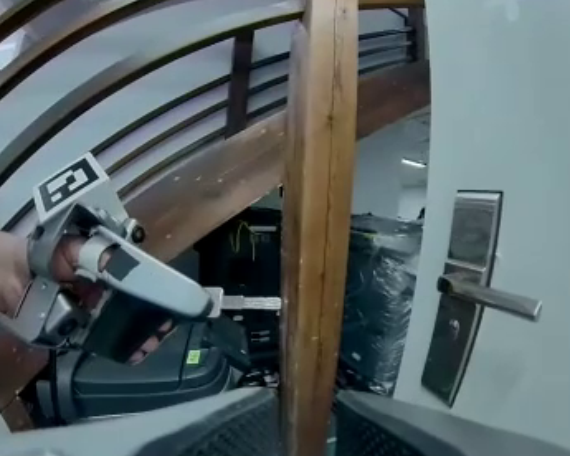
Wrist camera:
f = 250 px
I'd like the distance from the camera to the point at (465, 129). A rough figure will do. The camera is separated from the point at (465, 129) by 30 centimeters.
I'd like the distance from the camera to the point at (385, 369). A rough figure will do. The camera is separated from the point at (385, 369) by 99 centimeters.
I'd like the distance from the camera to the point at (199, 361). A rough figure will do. The camera is separated from the point at (199, 361) by 59 centimeters.
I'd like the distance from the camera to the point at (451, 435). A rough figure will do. The camera is separated from the point at (451, 435) by 5 centimeters.
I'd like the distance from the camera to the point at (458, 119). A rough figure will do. The camera is separated from the point at (458, 119) by 31 centimeters.
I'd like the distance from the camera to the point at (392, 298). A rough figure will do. The camera is separated from the point at (392, 298) by 98 centimeters.
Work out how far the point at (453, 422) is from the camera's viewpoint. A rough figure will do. The point at (453, 422) has a depth from the camera of 6 centimeters.
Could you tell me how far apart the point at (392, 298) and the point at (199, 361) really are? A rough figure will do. The point at (392, 298) and the point at (199, 361) sit about 80 centimeters from each other.
